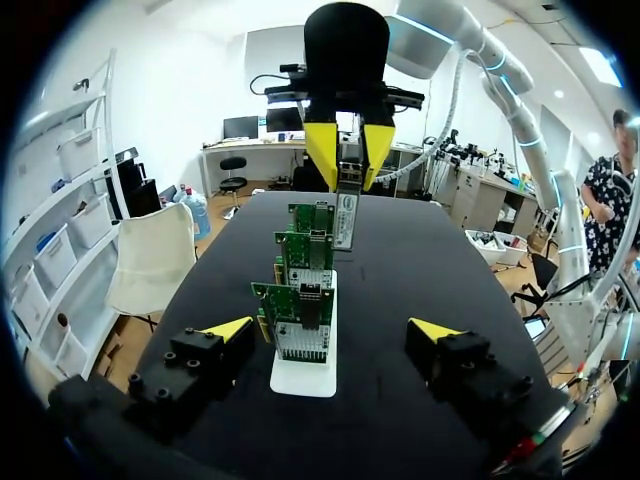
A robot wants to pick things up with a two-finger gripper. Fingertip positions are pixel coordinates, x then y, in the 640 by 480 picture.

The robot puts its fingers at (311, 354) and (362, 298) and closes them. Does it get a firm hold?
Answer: No

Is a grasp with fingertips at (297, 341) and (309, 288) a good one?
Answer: Yes

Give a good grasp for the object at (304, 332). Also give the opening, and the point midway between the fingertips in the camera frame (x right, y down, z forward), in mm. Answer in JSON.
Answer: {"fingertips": [[245, 306], [343, 311]], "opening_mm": 83, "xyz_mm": [-30, 54, 165]}

